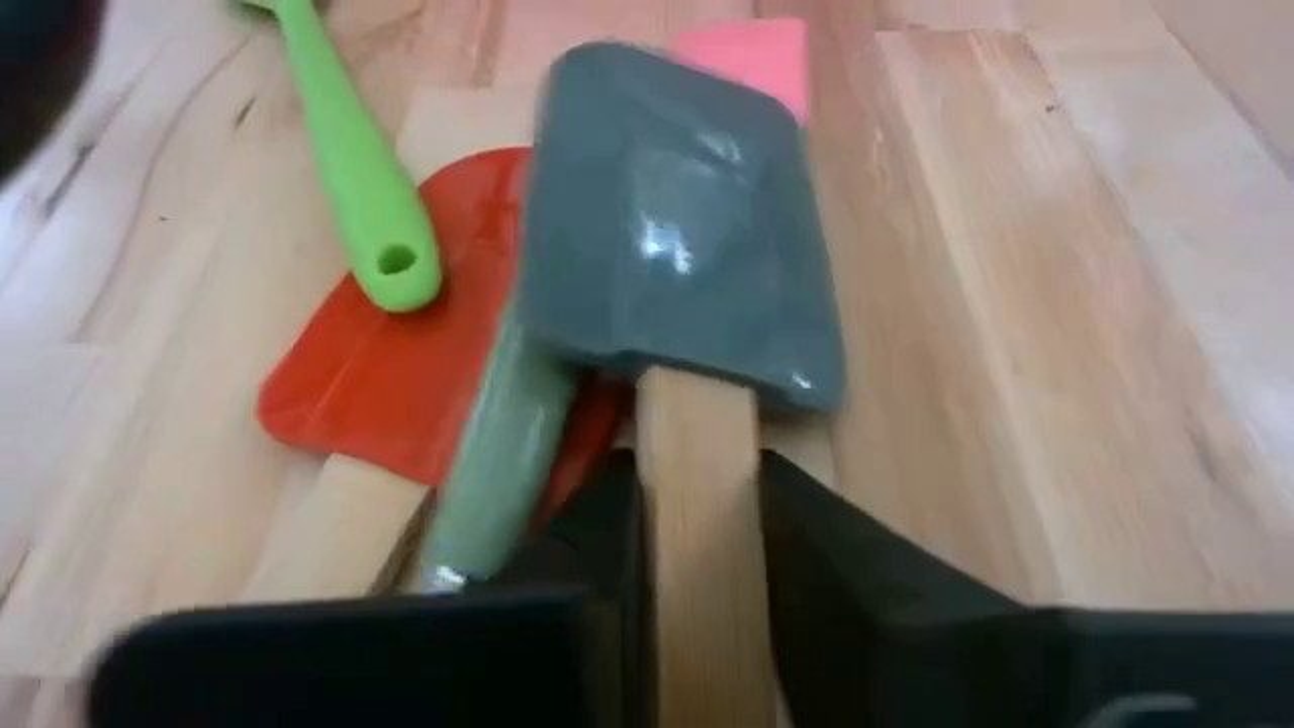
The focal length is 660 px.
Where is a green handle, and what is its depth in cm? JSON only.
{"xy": [385, 225], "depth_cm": 10.8}
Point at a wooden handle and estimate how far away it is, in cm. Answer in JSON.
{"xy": [334, 542], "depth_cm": 9.0}
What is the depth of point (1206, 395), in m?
0.103
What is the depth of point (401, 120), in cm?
13.8
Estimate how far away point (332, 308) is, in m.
0.109
